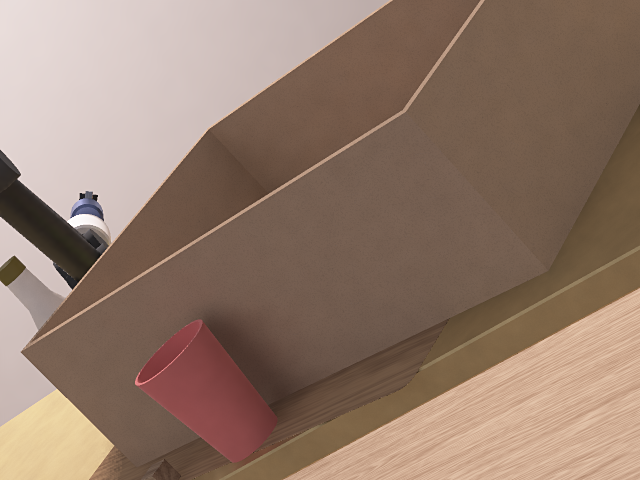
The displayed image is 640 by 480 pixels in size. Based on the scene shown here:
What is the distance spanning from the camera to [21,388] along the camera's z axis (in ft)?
16.164

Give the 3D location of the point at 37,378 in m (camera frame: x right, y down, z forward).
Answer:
(-0.816, 0.400, 4.952)

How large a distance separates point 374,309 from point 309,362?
11.1 centimetres

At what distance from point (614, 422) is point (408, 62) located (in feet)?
5.157

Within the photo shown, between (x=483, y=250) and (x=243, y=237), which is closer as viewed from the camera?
(x=483, y=250)

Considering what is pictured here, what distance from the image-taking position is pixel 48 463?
2.068 meters

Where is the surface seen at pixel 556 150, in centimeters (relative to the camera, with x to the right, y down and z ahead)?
(19.3, -7.3, 139.7)

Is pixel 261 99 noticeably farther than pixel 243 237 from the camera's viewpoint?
Yes

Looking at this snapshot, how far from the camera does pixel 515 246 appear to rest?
1.336 m

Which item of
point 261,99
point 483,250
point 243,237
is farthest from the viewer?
point 261,99

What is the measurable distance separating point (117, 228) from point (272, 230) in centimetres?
371.9

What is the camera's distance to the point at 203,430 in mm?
1516

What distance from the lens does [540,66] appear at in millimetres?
1424

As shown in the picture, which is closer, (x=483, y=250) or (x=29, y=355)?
(x=483, y=250)

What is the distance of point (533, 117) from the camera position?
139.4cm

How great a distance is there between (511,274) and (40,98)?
3.867 m

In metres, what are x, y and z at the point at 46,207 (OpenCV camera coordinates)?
(-0.314, -0.037, 1.967)

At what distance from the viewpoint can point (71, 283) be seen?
2040 millimetres

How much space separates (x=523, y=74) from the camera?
4.612 ft

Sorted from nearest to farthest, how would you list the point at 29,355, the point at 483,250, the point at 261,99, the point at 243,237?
the point at 483,250 < the point at 243,237 < the point at 29,355 < the point at 261,99

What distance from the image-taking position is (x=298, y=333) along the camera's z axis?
1.516 metres

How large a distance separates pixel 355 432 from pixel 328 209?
0.630ft

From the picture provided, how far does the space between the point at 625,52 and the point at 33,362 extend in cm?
66.4
